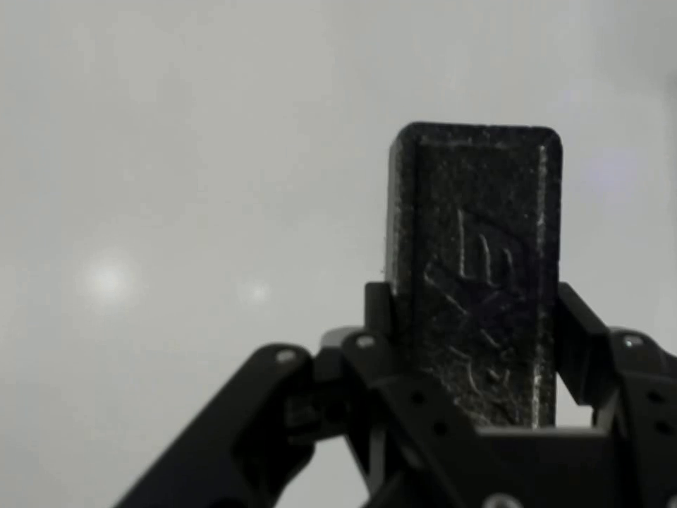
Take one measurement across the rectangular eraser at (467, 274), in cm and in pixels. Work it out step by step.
Physical size ≈ 5.0 cm
Endpoints: (386, 273), (558, 277)
Apparent size = √((558 - 386)² + (277 - 273)²) = 172 px
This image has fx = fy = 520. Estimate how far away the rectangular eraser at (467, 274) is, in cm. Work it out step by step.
Distance from the camera = focal length × physical size / apparent size = 520 × 5.0 / 172 = 15.1 cm
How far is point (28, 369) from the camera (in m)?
0.321
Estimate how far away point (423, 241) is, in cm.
15.1
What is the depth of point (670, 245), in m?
0.305
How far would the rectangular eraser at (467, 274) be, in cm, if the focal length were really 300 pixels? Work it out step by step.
Distance from the camera = focal length × physical size / apparent size = 300 × 5.0 / 172 = 8.7 cm
